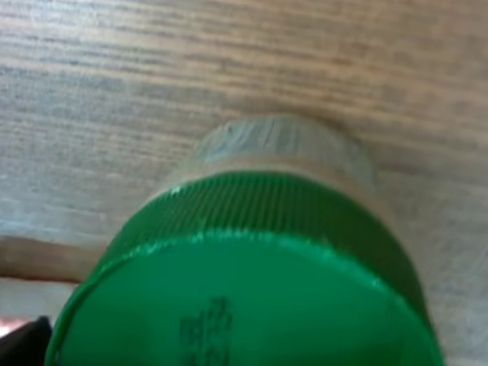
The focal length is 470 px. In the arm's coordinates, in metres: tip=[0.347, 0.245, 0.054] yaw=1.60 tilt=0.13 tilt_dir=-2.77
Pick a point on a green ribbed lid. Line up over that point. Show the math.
Green ribbed lid: at (256, 305)
Spot straight below the gripper: (278, 346)
Offset right in the picture ≈ -0.002 m
Offset up in the picture ≈ 0.018 m
Picture right, in the arm's axes = (cos(yaw), sin(yaw)) = (cos(1.60), sin(1.60)) = (-0.029, 1.000)
Picture up, in the arm's axes = (-sin(yaw), cos(yaw)) = (-1.000, -0.029)
Move = offset right × picture right + offset up × picture up = -0.002 × (-0.029, 1.000) + 0.018 × (-1.000, -0.029) = (-0.018, -0.003) m
New position = tip + move = (0.347, 0.245) + (-0.018, -0.003) = (0.329, 0.242) m
Distance to move = √((-0.018)² + (-0.003)²) = 0.018 m
Already lined up (within 0.02 m)? 0.018 < 0.02, so yes
